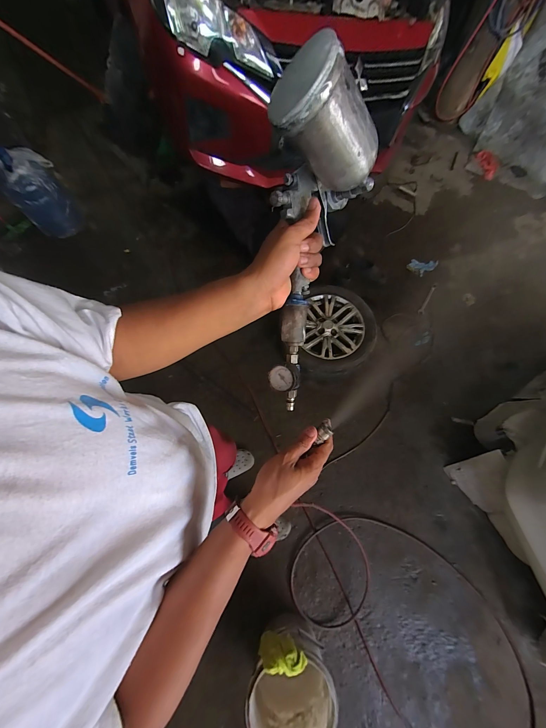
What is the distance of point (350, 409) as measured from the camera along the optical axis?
4.853ft

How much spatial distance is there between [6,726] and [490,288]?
243.1 cm

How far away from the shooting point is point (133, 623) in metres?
0.262

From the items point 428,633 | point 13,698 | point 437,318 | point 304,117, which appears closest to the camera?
point 13,698

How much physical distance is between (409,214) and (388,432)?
1.663 metres

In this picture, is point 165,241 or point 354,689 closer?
point 354,689

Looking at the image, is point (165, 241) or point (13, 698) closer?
point (13, 698)

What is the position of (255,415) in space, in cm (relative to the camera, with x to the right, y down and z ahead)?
(-9.1, 30.3, 150.2)

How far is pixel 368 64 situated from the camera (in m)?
1.205

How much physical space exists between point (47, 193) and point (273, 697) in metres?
2.649

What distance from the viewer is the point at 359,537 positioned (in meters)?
1.246

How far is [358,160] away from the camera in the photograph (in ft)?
0.953

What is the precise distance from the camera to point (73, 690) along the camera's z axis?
0.187 metres

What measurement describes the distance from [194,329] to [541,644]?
185.3cm

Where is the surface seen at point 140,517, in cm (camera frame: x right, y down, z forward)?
(-13.8, 16.3, 27.9)

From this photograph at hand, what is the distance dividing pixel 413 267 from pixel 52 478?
209.2cm

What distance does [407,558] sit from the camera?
121.7cm

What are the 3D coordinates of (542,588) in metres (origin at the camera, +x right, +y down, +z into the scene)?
(1.096, 0.918, 0.998)

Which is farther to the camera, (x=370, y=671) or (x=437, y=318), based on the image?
(x=437, y=318)

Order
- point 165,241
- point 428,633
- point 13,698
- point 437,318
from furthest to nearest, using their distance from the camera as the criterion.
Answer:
point 165,241 > point 437,318 > point 428,633 > point 13,698

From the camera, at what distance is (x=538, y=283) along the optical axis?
1778 mm

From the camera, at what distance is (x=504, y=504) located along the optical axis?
3.705 feet

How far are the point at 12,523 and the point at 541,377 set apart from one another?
2.169 metres
